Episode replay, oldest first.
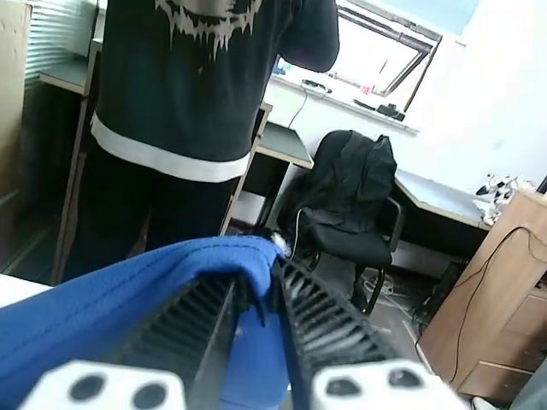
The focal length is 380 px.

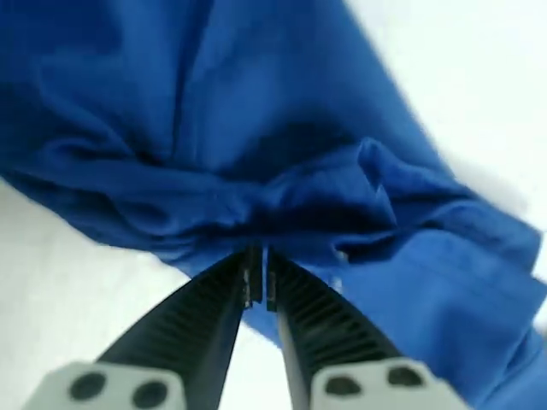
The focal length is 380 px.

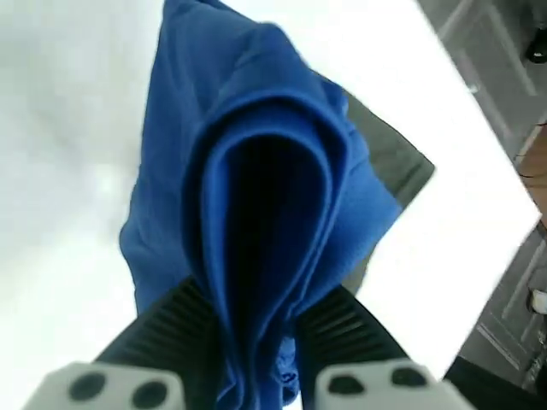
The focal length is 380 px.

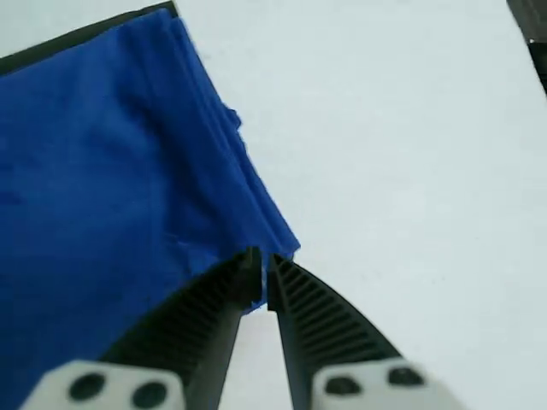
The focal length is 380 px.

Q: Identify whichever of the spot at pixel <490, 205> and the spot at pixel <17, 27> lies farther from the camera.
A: spot at pixel <490, 205>
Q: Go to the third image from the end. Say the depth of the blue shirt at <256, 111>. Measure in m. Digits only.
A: 0.14
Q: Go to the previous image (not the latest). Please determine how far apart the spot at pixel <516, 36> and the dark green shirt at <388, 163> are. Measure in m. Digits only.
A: 1.53
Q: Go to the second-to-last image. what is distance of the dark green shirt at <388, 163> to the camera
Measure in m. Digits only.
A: 0.35
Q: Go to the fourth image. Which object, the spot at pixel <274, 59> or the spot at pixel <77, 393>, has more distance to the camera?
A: spot at pixel <274, 59>
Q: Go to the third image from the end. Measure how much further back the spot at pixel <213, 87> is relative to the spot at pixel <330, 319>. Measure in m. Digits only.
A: 0.04
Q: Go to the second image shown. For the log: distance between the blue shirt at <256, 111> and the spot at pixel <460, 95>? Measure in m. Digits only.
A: 0.08
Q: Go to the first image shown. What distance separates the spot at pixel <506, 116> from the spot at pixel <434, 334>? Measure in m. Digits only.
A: 1.38
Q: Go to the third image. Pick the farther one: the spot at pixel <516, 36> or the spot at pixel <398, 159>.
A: spot at pixel <516, 36>
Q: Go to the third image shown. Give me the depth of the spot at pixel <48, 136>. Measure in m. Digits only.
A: 0.25
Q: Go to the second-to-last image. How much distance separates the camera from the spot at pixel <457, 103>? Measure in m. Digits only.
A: 0.41
